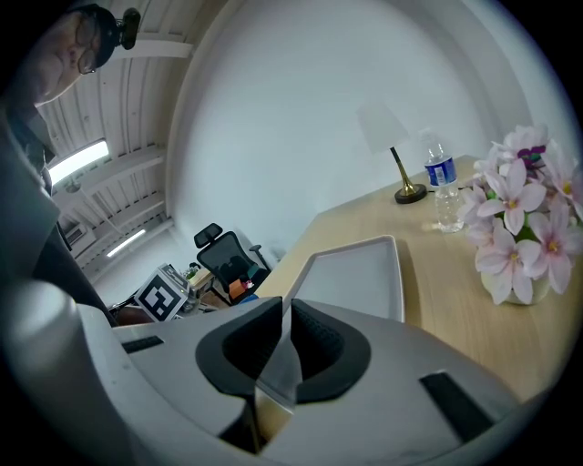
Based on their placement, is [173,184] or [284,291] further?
[173,184]

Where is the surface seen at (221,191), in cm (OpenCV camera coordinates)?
(-77.5, -45.9, 147.5)

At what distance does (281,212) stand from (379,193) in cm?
76.2

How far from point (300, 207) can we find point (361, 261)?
2.597 ft

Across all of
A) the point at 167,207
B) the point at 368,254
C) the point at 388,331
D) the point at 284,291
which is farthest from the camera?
the point at 167,207

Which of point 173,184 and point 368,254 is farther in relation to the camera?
point 173,184

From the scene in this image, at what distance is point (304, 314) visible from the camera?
0.080m

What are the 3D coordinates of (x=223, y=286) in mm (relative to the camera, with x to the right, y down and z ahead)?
(-717, 610, 1377)

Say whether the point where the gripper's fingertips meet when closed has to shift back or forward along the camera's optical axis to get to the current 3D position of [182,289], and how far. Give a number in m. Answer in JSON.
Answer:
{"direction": "forward", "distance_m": 0.058}

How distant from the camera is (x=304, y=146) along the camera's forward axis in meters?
0.800

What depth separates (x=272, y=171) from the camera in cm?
101.7

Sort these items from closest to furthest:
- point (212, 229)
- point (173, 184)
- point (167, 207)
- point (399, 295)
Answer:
point (399, 295) → point (212, 229) → point (173, 184) → point (167, 207)

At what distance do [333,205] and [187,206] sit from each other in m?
2.671

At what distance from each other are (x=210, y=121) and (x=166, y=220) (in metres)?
4.201

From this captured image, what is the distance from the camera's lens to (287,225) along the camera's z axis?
1222 millimetres

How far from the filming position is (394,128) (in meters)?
0.315

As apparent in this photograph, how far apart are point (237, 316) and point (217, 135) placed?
5.148 feet

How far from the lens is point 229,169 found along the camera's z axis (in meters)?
1.248

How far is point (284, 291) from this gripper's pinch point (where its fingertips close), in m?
0.339

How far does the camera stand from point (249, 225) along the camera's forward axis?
1.520 metres

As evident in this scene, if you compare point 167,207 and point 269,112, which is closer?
point 269,112

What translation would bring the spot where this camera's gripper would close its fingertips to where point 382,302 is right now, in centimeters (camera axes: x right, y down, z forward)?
(16.8, 7.1, 8.9)

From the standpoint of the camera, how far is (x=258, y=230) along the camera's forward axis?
148.3 centimetres

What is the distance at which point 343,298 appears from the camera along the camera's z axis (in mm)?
257

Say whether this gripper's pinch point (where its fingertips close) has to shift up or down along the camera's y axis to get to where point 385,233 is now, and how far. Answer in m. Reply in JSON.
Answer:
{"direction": "up", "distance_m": 0.046}

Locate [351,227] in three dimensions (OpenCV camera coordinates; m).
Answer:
(0.256, -0.016, 0.536)

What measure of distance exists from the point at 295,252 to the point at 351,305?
0.415m
